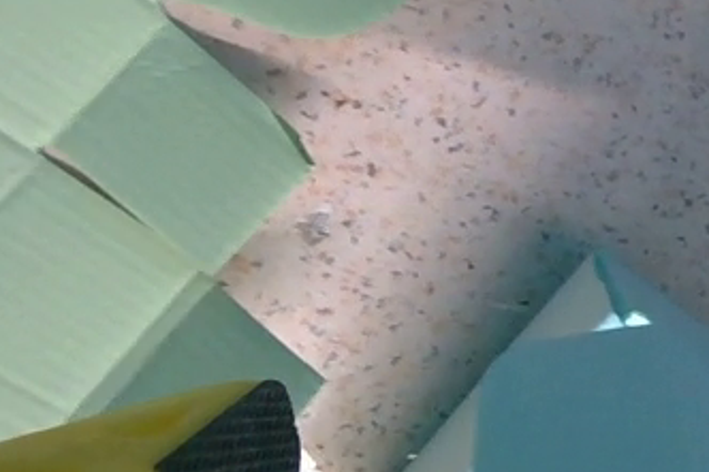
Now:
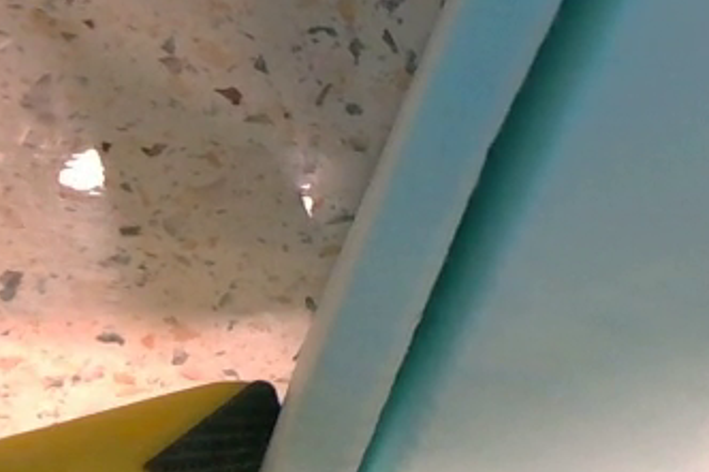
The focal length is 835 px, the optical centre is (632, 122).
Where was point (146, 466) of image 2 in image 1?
on the gripper
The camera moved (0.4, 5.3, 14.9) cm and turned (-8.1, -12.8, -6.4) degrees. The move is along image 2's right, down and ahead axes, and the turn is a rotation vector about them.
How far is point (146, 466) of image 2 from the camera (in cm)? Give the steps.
Same point in image 1: it moves with the camera, so can't triangulate
Depth by eye ~ 7.0 cm
